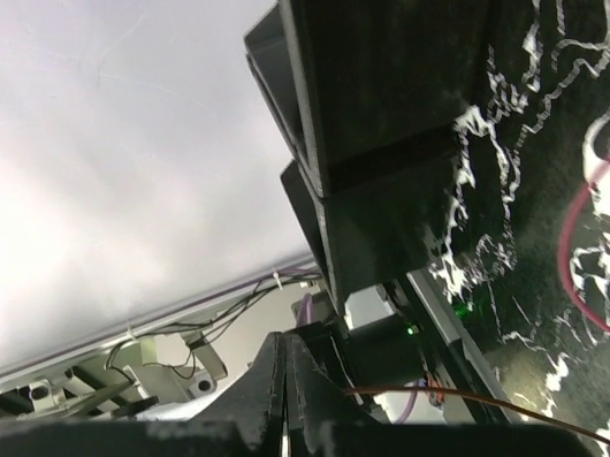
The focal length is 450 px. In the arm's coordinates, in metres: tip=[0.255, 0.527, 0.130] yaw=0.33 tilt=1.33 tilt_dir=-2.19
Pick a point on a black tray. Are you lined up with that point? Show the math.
Black tray: at (378, 101)
Going straight down, the gripper lands at: (603, 236)
Error right in the picture ≈ -0.078 m
Error up in the picture ≈ -0.023 m, after correcting for the viewing angle (in raw pixels, the point is above the landing spot)
Picture right, in the arm's axes = (cos(yaw), sin(yaw)) = (cos(0.33), sin(0.33)) = (0.946, 0.324)
Picture up, in the arm's axes = (-sin(yaw), cos(yaw)) = (-0.324, 0.946)
Move = error right × picture right + error up × picture up = -0.078 × (0.946, 0.324) + (-0.023) × (-0.324, 0.946) = (-0.066, -0.047) m
New position = tip + move = (0.255, 0.527) + (-0.066, -0.047) = (0.189, 0.480) m
Distance to move = √((-0.066)² + (-0.047)²) = 0.081 m
Lined up (within 0.02 m)? 0.081 ≥ 0.02, so no
